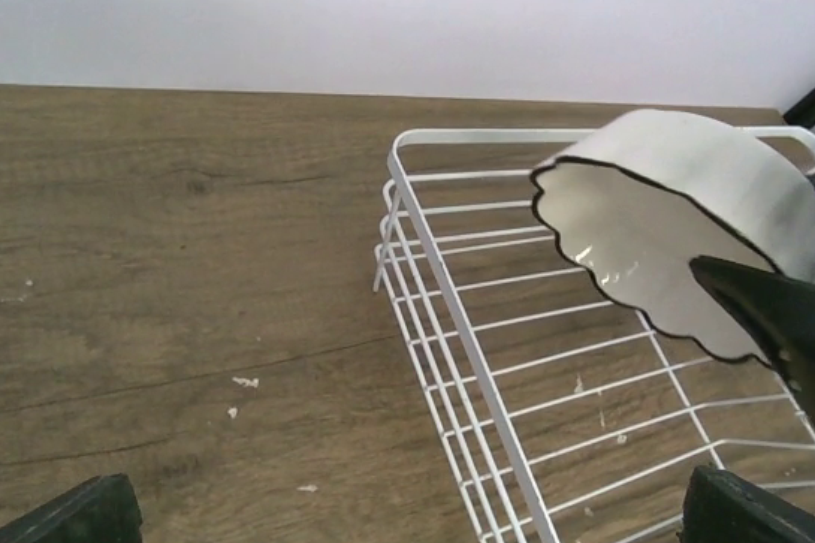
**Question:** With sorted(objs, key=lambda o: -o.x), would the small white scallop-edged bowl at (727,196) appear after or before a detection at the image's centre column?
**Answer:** before

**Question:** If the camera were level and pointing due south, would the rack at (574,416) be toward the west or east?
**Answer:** west

